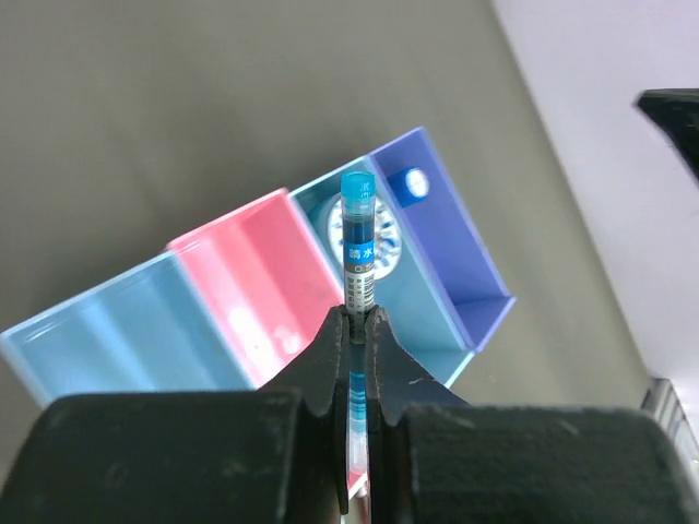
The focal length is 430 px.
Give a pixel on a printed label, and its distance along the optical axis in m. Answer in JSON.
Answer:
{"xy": [359, 263], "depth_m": 0.121}

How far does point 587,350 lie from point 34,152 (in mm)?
633

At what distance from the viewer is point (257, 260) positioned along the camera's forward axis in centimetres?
30.3

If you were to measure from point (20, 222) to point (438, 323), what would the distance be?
10.65 inches

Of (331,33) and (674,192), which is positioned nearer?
(331,33)

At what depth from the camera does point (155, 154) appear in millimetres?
279

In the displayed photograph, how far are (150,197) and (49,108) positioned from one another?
0.235 ft

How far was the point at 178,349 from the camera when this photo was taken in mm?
261

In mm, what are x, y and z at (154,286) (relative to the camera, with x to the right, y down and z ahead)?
(-120, 14, 255)

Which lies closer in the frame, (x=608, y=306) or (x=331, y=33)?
(x=331, y=33)

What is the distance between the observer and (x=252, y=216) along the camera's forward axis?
0.922 feet

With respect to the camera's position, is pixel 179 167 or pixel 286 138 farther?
pixel 286 138

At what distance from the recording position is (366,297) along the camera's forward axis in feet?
0.43

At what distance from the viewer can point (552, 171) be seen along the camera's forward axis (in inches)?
24.38

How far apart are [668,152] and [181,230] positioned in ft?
2.13

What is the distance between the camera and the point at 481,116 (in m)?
0.53

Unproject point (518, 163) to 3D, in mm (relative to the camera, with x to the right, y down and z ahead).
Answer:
(217, -132, 564)

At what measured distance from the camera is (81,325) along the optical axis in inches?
9.20
